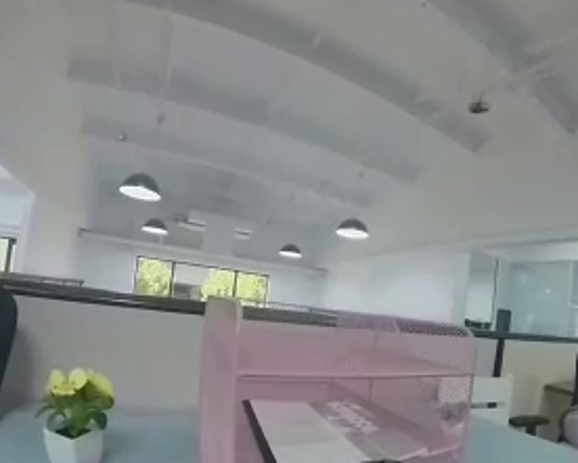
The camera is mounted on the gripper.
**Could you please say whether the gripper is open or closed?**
The gripper isn't clearly visible, so I can't tell.

**Can you tell how far the point near (331,436) is from the camera (centimetres)? No need to be exact. Spell it out.**
Twenty-seven centimetres

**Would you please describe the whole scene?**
A pink mesh organizer holding some flat items stands on a light blue desk, with yellow flowers in a white pot to its left. Behind a low partition is a bright room with white walls, a high beamed ceiling and dark dome-shaped hanging lamps. Greenery can be seen through windows at the far end.

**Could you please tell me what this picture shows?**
It shows an office-like room with a pink mesh organizer and a small potted plant with yellow flowers on a light blue surface.

**Depth difference? pixel (105,133) vs. pixel (532,107). (in centimetres) No need to be exact. Spell it out.**
One hundred ninety-two centimetres

